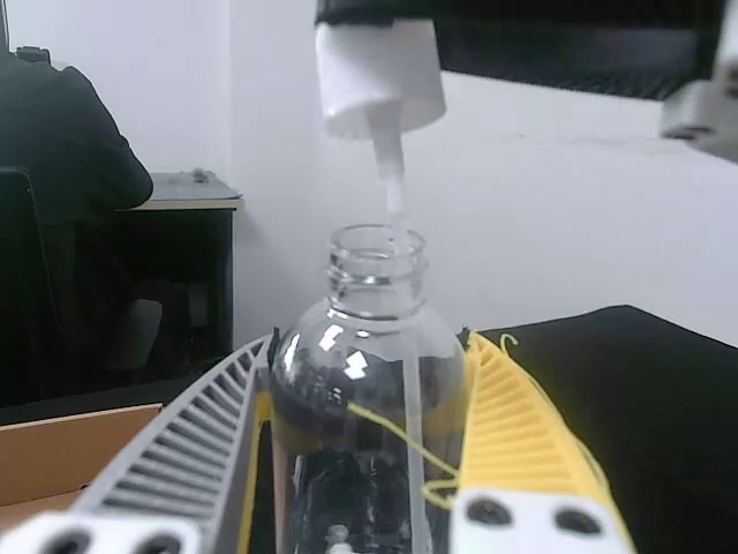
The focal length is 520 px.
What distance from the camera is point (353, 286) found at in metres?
0.109

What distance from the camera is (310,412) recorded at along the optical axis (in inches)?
4.31

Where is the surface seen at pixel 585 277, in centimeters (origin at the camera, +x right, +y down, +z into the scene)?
(33.4, 1.1, 76.7)

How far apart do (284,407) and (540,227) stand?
0.777 m

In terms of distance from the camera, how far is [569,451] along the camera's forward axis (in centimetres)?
8.9

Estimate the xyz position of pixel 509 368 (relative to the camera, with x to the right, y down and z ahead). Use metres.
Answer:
(0.033, 0.021, 0.113)

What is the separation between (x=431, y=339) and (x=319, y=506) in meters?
0.042

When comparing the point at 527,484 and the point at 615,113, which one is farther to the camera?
the point at 615,113

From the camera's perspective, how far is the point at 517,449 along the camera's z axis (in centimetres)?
9.1

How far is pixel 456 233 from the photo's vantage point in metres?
0.985

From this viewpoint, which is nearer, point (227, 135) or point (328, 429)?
point (328, 429)

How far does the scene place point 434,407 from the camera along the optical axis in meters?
0.108

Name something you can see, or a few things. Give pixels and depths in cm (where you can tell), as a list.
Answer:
- upright bottle [363,405]: 10.6 cm
- thin dip tube [398,196]

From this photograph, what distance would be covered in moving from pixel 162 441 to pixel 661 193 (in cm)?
72.1

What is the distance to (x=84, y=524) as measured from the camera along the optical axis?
2.80 inches

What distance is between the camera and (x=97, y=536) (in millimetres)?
70

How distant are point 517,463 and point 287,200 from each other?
1.551 metres

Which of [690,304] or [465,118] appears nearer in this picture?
[690,304]
